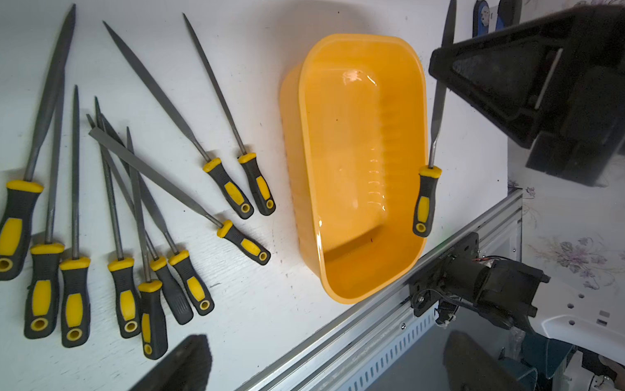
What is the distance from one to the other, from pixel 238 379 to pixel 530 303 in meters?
0.380

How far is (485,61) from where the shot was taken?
0.159m

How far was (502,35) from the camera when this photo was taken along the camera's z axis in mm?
149

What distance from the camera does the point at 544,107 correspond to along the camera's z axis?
0.443 ft

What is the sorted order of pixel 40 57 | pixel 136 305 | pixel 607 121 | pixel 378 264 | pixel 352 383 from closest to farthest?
pixel 607 121 → pixel 40 57 → pixel 136 305 → pixel 378 264 → pixel 352 383

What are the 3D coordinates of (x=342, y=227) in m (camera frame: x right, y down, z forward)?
(0.039, 0.038, 0.352)

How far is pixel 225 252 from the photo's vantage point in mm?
280

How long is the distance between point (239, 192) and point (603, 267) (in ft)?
2.483

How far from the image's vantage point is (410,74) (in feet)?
0.985

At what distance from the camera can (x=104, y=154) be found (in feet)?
0.707

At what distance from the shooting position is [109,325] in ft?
0.785

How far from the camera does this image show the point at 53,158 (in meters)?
0.205

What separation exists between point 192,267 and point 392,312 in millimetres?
315

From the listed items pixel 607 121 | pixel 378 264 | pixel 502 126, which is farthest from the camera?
pixel 378 264

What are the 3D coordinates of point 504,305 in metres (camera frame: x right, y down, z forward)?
(0.275, 0.145, 0.380)

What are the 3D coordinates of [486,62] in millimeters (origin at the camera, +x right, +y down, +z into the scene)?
(105, -75, 158)

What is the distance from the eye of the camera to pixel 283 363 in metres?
0.337

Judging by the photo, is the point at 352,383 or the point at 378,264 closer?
the point at 378,264

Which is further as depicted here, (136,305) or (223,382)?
(223,382)

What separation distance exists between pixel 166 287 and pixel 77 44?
7.11 inches

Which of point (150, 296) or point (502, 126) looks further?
point (150, 296)

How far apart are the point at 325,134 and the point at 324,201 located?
0.240 ft

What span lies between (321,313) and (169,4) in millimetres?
338
